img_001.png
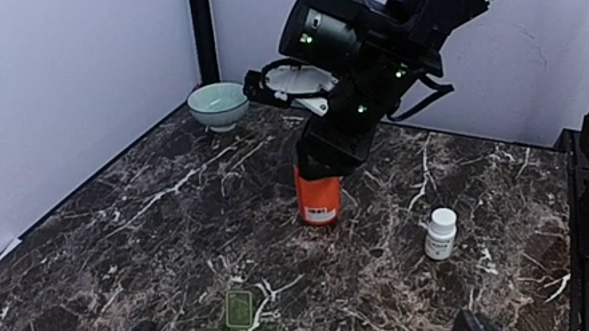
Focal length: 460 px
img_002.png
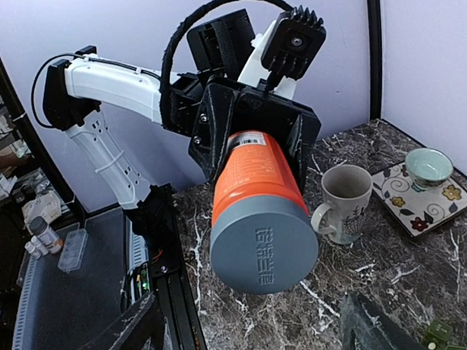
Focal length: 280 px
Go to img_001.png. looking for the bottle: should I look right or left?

right

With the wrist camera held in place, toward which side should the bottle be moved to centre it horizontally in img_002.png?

right

